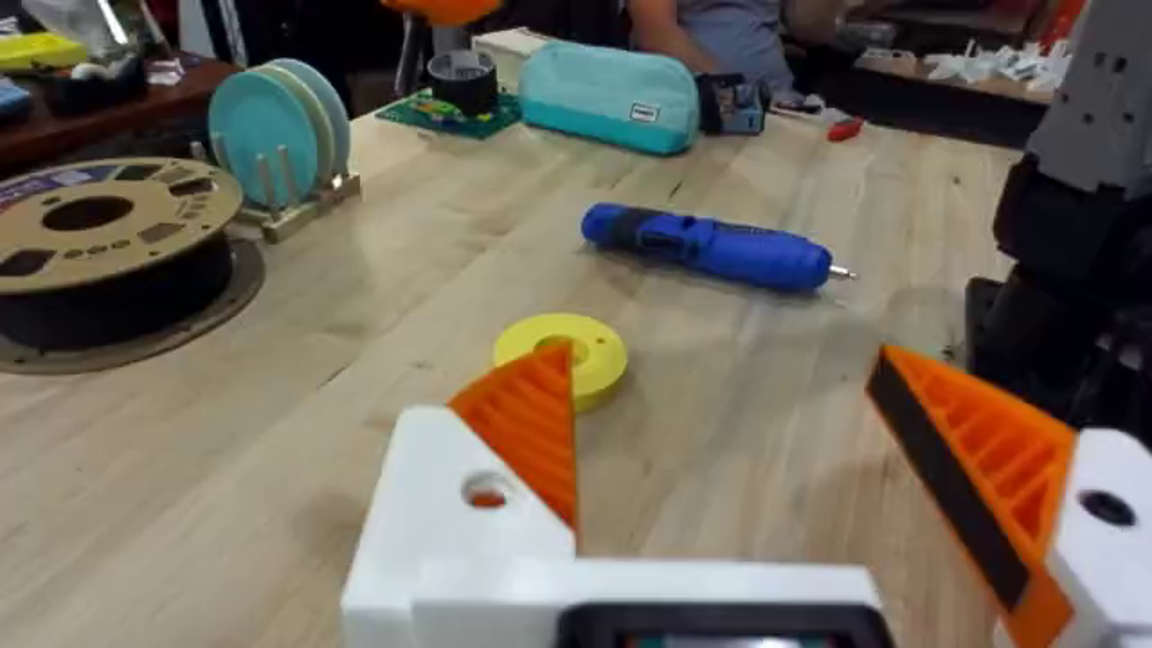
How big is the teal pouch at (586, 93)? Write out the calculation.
Real span ≈ 22.5 cm
Endpoints: (518, 84), (696, 110)
Apparent span = √((696 - 518)² + (110 - 84)²) = 180 px
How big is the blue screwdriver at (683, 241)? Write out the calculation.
Real span ≈ 23.2 cm
Endpoints: (584, 221), (856, 276)
Apparent span = √((856 - 584)² + (276 - 221)²) = 278 px
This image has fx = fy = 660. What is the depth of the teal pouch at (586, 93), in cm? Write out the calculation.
Distance from the camera = focal length · real span / apparent span = 660 · 22.5 / 180 = 82.5 cm
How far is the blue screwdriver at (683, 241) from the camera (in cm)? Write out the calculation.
Distance from the camera = focal length · real span / apparent span = 660 · 23.2 / 278 = 55.1 cm
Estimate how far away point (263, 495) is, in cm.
35.0
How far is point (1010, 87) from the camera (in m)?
1.445
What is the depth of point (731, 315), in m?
0.503
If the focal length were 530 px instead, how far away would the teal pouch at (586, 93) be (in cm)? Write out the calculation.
Distance from the camera = focal length · real span / apparent span = 530 · 22.5 / 180 = 66.2 cm
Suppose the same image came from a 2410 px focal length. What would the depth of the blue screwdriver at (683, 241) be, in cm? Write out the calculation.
Distance from the camera = focal length · real span / apparent span = 2410 · 23.2 / 278 = 201.1 cm
